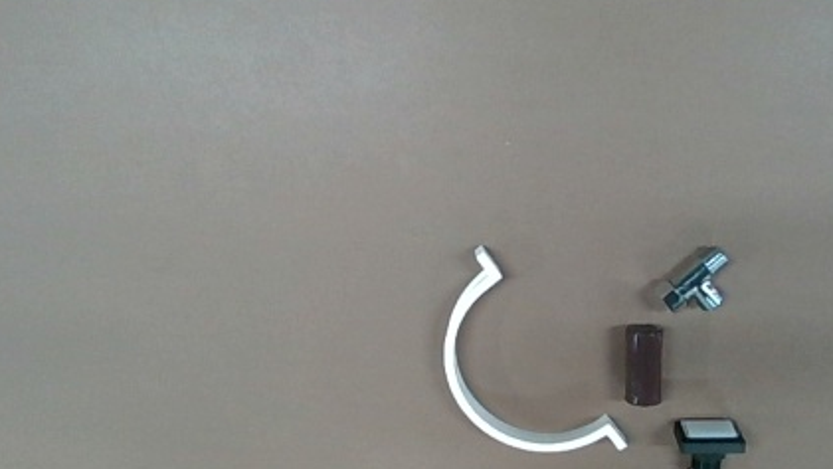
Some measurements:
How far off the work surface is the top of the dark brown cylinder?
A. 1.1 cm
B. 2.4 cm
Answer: B
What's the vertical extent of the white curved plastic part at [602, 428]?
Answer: 2.0 cm
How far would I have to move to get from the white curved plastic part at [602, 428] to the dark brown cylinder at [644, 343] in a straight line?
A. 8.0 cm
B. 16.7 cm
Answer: A
